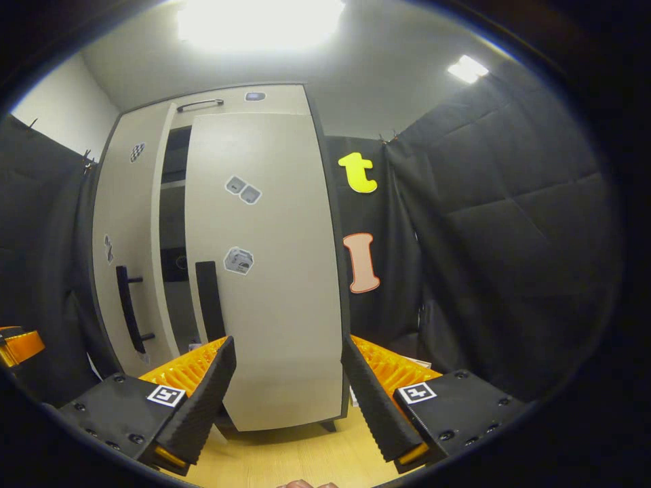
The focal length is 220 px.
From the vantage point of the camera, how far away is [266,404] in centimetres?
30.9

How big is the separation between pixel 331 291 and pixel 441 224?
773mm

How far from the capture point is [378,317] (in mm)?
1021

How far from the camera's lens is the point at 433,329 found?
0.92 metres

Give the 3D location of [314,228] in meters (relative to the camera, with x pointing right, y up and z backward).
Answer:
(-0.019, 0.030, -0.369)

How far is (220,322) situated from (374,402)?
0.937ft

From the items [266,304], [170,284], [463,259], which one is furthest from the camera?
[463,259]

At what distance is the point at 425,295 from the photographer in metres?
1.02

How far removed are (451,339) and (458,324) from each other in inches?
4.00

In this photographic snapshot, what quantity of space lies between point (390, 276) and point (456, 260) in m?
0.36

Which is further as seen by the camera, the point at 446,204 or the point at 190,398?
the point at 446,204

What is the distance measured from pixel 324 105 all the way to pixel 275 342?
156.9cm

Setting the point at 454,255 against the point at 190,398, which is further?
the point at 454,255

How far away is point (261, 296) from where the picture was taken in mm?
333

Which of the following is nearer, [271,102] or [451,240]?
[271,102]

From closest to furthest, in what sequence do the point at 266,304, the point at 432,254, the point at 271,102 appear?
the point at 266,304 < the point at 271,102 < the point at 432,254

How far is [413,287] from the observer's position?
3.401ft

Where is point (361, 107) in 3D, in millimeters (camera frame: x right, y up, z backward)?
(314, 1122, -1273)

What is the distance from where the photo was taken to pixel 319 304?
14.11 inches

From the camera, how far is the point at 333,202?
0.38 metres

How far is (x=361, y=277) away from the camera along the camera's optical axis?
3.291 feet

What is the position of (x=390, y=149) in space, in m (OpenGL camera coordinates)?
(0.430, 0.664, -1.201)

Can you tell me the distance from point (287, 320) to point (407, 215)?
3.249 ft
